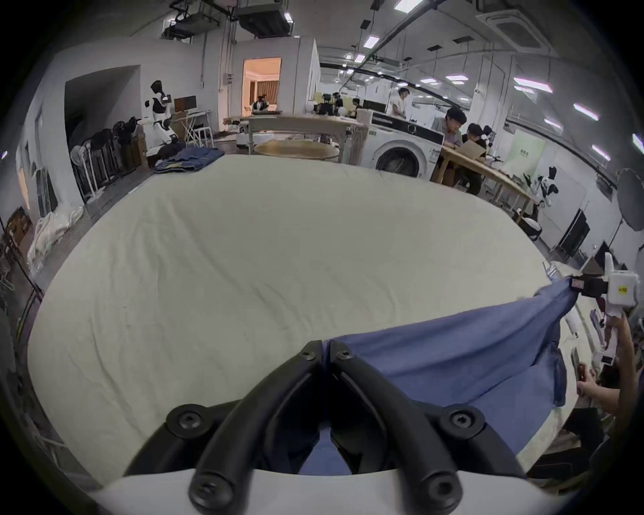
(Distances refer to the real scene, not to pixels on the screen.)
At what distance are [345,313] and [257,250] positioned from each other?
18.3 centimetres

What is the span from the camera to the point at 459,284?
33.1cm

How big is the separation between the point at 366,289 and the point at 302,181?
42.3 centimetres

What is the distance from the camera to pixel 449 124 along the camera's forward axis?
1.423m

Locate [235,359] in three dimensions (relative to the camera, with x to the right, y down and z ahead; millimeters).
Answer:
(-103, 119, 190)

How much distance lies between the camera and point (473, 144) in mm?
1205

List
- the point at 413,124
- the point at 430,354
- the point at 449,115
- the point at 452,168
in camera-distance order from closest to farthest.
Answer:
the point at 430,354, the point at 413,124, the point at 449,115, the point at 452,168

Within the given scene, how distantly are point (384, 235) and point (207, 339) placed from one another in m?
0.384

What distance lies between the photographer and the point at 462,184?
1.882 meters

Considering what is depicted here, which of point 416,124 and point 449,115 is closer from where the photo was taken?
point 416,124

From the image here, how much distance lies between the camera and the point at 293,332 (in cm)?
22.9

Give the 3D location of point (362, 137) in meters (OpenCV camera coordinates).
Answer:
(0.274, -0.825, 1.123)

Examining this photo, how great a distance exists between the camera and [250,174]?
0.578 m

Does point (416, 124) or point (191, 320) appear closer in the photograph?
point (191, 320)

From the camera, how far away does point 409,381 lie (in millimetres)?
145

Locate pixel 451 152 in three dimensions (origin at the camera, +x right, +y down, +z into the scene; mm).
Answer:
(1002, -824, 1110)

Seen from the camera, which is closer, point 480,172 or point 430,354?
point 430,354

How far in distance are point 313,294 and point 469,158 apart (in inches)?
83.51

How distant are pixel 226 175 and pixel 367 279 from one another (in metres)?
0.558

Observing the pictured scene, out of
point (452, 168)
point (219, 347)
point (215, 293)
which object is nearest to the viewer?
point (219, 347)

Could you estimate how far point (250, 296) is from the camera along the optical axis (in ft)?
0.837

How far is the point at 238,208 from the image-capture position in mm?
411

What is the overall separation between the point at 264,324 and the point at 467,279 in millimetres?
417
